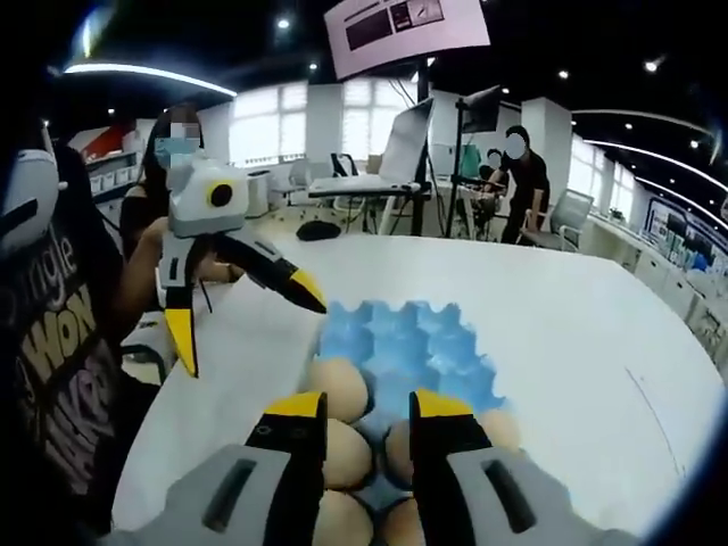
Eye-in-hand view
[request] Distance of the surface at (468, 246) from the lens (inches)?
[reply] 20.9
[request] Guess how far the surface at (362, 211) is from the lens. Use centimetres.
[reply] 218.1
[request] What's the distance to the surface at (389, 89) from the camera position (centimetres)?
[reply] 316.7
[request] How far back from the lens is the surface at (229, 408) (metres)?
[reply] 0.159
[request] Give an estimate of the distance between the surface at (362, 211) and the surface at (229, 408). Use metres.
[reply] 2.162
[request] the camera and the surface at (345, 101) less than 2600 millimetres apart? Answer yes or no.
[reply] no
